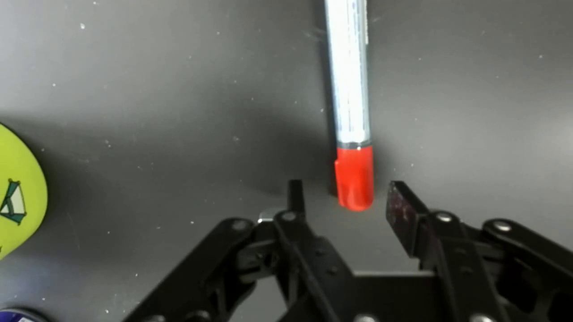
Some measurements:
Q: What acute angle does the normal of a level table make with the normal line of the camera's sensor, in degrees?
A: 17
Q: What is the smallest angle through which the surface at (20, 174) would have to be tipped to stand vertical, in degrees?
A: 2
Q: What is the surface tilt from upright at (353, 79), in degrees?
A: 86
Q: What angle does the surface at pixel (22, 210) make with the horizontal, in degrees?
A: 88
